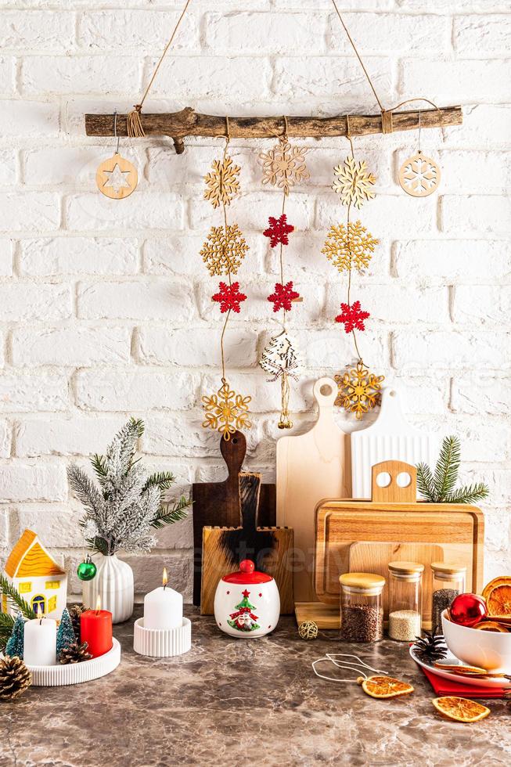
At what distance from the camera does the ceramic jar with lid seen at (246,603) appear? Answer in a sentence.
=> The ceramic jar with lid seen at (246,603) lies at roughly 165.6 cm from the camera.
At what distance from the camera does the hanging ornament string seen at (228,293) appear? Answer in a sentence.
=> The hanging ornament string seen at (228,293) lies at roughly 180.3 cm from the camera.
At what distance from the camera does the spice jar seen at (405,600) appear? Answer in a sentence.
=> The spice jar seen at (405,600) lies at roughly 168.3 cm from the camera.
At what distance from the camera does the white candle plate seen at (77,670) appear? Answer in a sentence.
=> The white candle plate seen at (77,670) lies at roughly 151.6 cm from the camera.
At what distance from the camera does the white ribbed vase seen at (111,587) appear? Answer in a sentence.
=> The white ribbed vase seen at (111,587) lies at roughly 172.0 cm from the camera.
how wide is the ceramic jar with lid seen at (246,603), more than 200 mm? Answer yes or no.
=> no
